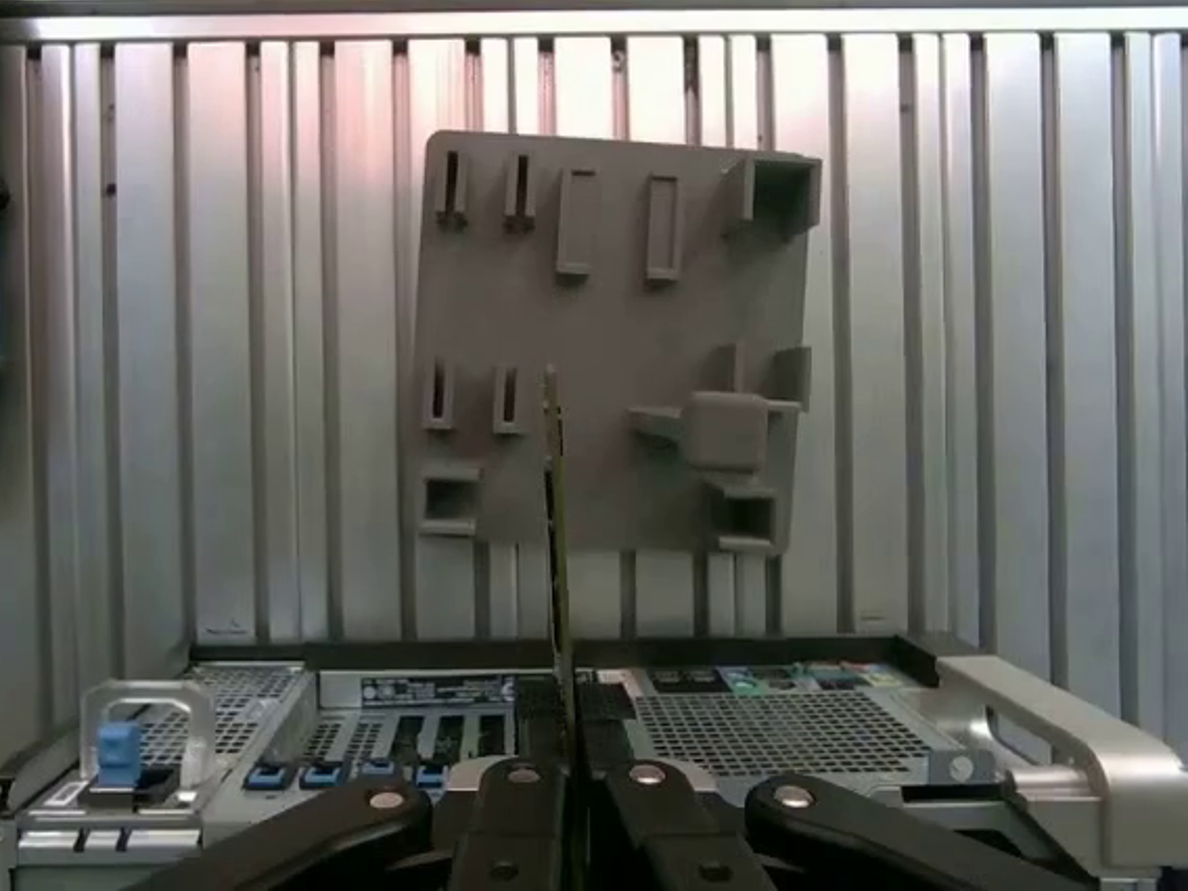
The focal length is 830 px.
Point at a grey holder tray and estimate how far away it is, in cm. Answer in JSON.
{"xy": [632, 264], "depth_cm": 44.0}
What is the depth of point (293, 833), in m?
0.095
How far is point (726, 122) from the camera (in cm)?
45.1
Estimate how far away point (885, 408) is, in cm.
45.0
